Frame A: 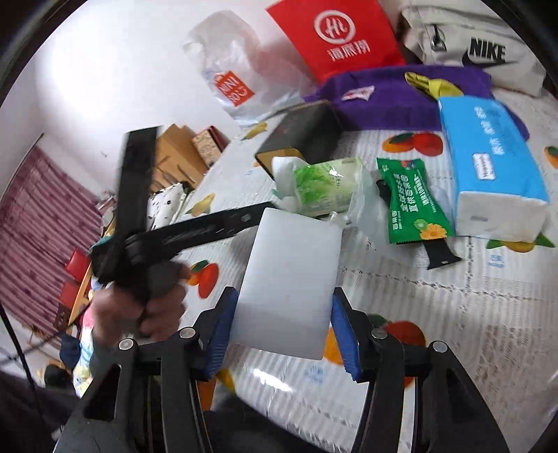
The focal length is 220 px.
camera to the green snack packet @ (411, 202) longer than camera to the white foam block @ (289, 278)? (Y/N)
Y

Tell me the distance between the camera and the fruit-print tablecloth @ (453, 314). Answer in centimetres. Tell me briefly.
Depth: 11.3 cm.

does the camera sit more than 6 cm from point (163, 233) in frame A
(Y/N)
Y

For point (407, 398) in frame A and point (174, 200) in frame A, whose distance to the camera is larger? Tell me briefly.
Probably point (174, 200) in frame A.

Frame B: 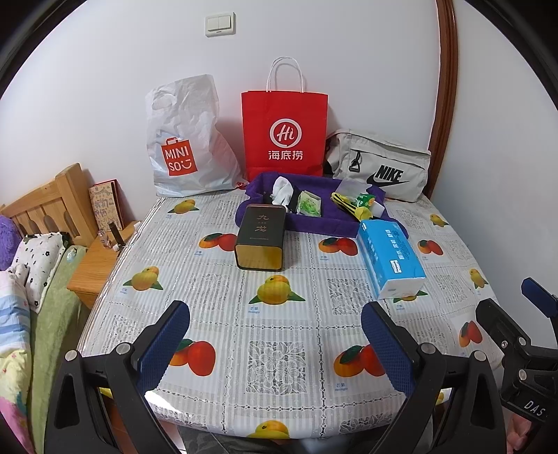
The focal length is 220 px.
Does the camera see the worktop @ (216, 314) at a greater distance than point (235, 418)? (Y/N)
Y

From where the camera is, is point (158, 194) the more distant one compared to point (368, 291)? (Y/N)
Y

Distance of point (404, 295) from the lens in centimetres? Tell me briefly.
Estimated at 32.7 cm.

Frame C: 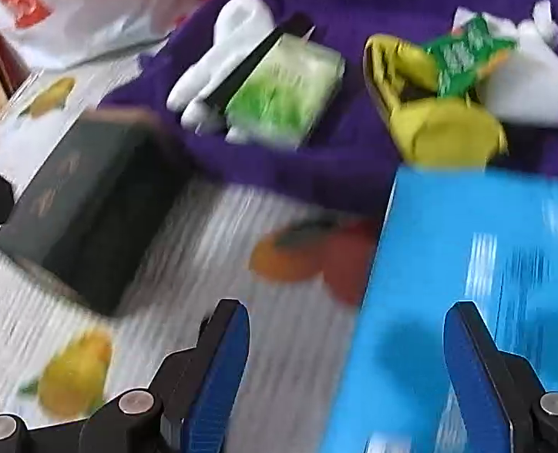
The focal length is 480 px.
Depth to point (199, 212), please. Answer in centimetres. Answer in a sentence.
Its depth is about 30.7 cm.

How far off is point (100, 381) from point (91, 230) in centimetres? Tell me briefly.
Looks like 8.8 cm.

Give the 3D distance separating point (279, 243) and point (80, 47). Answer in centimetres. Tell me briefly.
~35.4 cm

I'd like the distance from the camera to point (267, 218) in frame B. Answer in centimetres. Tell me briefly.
Looks like 38.8 cm.

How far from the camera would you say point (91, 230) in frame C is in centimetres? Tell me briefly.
Depth: 25.4 cm.

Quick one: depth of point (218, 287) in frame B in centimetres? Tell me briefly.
35.3 cm from the camera.

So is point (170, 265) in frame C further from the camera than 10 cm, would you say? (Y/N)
Y

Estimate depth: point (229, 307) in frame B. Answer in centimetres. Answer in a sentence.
Its depth is about 31.8 cm.

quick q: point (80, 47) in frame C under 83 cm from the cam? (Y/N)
Y

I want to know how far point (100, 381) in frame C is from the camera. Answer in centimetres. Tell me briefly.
Roughly 25.6 cm from the viewpoint.

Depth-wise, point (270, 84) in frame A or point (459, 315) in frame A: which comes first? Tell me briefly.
Closer: point (459, 315) in frame A

